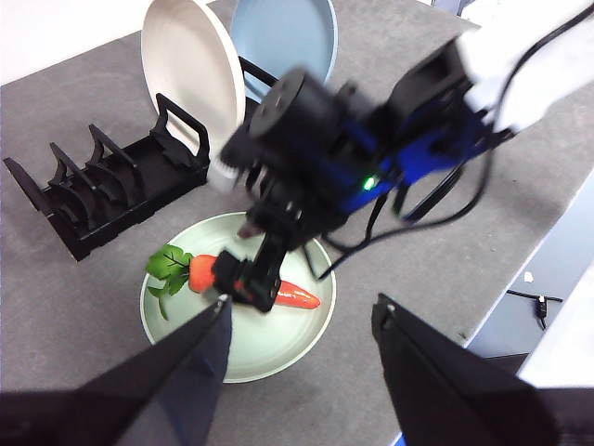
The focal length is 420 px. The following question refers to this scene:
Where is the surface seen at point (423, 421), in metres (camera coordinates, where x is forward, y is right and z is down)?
(0.097, 0.027, 0.045)

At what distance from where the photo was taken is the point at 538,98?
0.261 meters

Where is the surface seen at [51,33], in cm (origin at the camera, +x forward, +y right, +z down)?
(72.1, -43.0, -32.4)

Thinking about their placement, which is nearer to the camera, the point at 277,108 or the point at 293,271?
the point at 277,108

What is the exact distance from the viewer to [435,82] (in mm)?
253

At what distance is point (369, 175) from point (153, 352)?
21.9cm

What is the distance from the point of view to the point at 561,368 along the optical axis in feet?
1.430

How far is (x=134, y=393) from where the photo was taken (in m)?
0.077

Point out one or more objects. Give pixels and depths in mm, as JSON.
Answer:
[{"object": "cream-white plate", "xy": [190, 65], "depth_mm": 550}, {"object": "blue plate", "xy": [289, 38], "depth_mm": 608}]

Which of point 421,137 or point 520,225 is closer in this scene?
point 421,137

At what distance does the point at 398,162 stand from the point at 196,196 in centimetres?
33.5

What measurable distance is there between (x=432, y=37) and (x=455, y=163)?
0.647 meters

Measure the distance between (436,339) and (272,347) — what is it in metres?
0.343

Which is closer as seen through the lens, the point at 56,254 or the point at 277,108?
the point at 277,108

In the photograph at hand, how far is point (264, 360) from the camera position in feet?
1.362

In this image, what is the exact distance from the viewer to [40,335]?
1.406 feet

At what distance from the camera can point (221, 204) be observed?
0.546 meters

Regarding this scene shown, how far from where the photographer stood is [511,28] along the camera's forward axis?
24.2 centimetres
